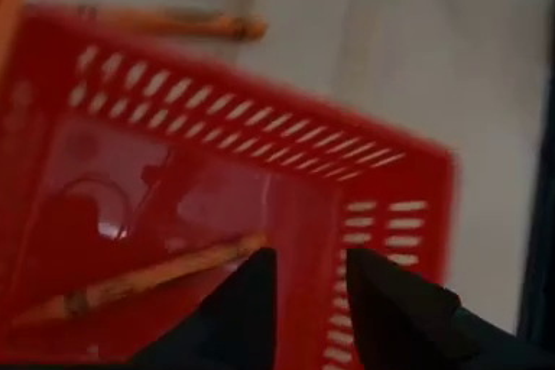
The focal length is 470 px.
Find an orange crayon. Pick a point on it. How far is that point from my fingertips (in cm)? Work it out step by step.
Where the fingertips would meet: at (318, 270), depth ~ 11.0 cm
Orange crayon: at (67, 307), depth ~ 16.3 cm
Forward = object depth - fingertip depth = 16.3 - 11.0 = 5.3 cm
Right of the fingertips ~ -8.3 cm
Down from the fingertips ~ 2.2 cm
Total distance = sqrt(forward**2 + right**2 + down**2) = sqrt(5.3**2 + (-8.3)**2 + 2.2**2) = 10.1 cm
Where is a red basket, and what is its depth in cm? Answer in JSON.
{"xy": [153, 156], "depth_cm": 18.3}
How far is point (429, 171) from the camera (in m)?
0.181
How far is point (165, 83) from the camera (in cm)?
14.7
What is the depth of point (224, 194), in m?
0.194
